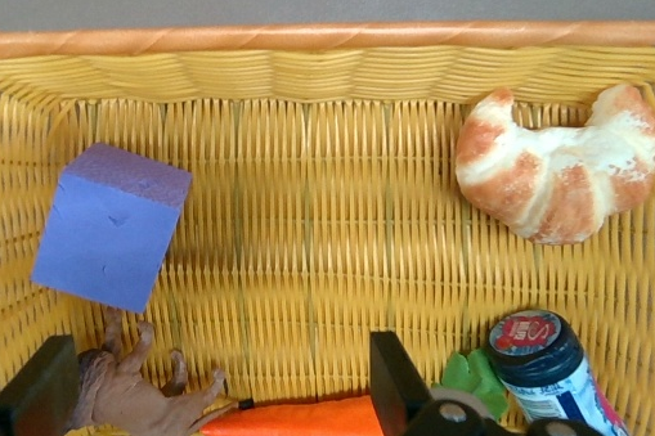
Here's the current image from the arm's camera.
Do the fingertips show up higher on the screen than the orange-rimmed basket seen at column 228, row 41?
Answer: No.
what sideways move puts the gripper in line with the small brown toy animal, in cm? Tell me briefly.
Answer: Around 5.8 cm left.
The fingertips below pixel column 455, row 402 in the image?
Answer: No.
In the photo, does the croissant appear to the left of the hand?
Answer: No
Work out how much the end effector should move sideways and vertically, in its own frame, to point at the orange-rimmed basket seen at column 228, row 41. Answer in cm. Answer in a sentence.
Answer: The alignment correction needed for the orange-rimmed basket seen at column 228, row 41 in the tool frame is 0.2 cm left and 10.5 cm up.
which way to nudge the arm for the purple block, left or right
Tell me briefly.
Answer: My answer: left.
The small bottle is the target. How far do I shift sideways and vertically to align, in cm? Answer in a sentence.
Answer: 17.0 cm right and 6.1 cm down should do it.
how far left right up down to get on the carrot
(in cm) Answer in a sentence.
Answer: It needs 3.4 cm right and 12.1 cm down.
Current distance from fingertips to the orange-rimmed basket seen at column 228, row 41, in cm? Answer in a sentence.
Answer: That's about 12.7 cm.
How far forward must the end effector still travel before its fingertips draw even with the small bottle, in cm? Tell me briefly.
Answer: Roughly 9.8 cm ahead of the tips.
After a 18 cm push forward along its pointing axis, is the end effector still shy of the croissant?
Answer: No
